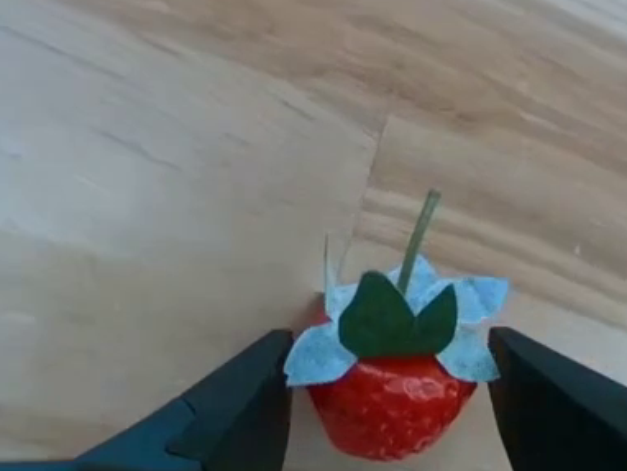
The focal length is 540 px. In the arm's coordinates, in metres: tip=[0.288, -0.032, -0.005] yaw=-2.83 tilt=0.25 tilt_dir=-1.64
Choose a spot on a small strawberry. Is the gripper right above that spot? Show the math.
Small strawberry: at (389, 393)
Spot straight below the gripper: (398, 351)
Offset right in the image ≈ -0.006 m
Offset up in the image ≈ -0.001 m
Image right, in the arm's axes = (cos(yaw), sin(yaw)) = (cos(-2.83), sin(-2.83)) = (-0.952, -0.307)
Image up, in the arm's axes = (-sin(yaw), cos(yaw)) = (0.307, -0.952)
Move = offset right × image right + offset up × image up = -0.006 × (-0.952, -0.307) + (-0.001) × (0.307, -0.952) = (0.005, 0.003) m
Goal = tip + move = (0.288, -0.032) + (0.005, 0.003) = (0.293, -0.029) m
Distance to move = √(0.005² + 0.003²) = 0.006 m
Lined up (within 0.02 m)? 0.006 < 0.02, so yes
